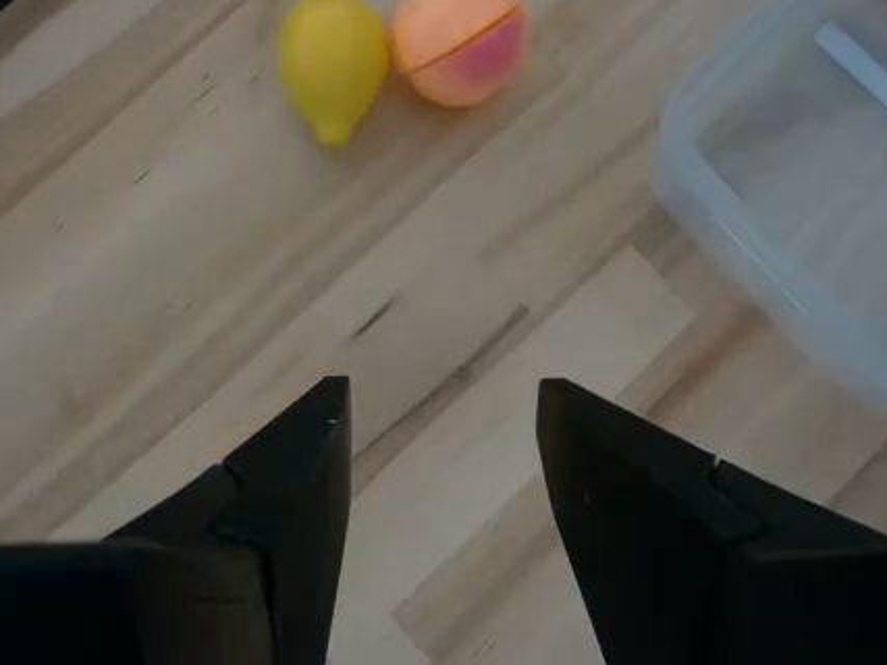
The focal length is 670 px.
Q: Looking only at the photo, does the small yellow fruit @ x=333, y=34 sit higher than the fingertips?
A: Yes.
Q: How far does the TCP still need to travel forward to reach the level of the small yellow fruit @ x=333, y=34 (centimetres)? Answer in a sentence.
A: The along-axis distance from the fingertips to the small yellow fruit @ x=333, y=34 works out to 16.6 cm.
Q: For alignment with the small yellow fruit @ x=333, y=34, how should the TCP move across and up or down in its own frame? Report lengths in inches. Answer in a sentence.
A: The alignment correction needed for the small yellow fruit @ x=333, y=34 in the gripper's own frame is 1.2 in to the left and 2.4 in up.
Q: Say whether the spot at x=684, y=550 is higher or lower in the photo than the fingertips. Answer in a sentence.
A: The spot at x=684, y=550 is lower in the photo.
